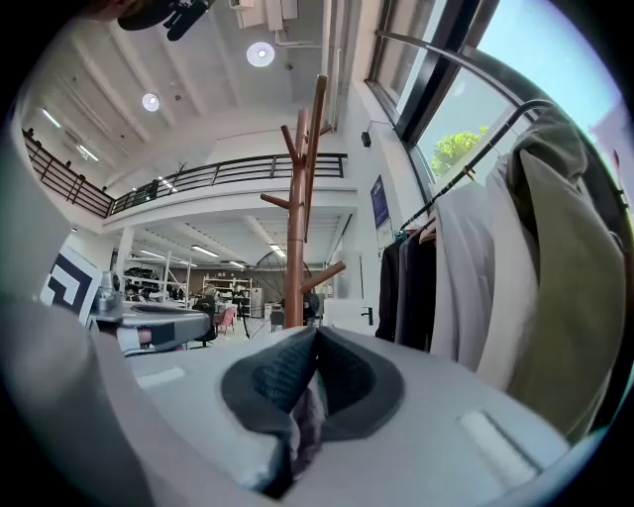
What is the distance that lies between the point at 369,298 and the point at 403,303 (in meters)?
1.190

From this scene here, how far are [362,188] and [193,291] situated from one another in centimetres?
534.0

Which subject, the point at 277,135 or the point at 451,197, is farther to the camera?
the point at 277,135

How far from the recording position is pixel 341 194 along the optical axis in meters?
2.181

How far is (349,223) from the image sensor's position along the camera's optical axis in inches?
104.82

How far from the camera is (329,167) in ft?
8.346

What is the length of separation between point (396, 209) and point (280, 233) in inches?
118.52

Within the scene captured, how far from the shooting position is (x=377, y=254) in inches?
55.24

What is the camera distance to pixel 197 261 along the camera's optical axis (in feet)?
13.663

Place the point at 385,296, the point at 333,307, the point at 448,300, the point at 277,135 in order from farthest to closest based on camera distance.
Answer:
1. the point at 277,135
2. the point at 333,307
3. the point at 385,296
4. the point at 448,300

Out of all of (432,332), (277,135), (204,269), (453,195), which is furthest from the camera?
(204,269)

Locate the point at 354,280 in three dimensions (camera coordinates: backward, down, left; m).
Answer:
(-1.943, 0.360, -0.472)

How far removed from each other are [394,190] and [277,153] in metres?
2.654

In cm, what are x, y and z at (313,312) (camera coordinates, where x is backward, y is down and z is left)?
(-88.8, 36.3, 3.1)

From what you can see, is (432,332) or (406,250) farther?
(406,250)

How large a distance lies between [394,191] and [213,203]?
8.542 feet

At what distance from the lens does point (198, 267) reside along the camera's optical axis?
4086mm

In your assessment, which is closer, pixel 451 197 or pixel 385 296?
pixel 451 197

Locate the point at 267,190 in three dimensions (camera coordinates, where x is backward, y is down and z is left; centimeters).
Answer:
(-212.7, -96.6, 77.3)

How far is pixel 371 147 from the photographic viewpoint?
138.3 cm

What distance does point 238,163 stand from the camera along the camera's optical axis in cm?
255.6

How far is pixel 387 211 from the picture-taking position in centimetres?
116.8

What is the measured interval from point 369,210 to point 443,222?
4.425 ft
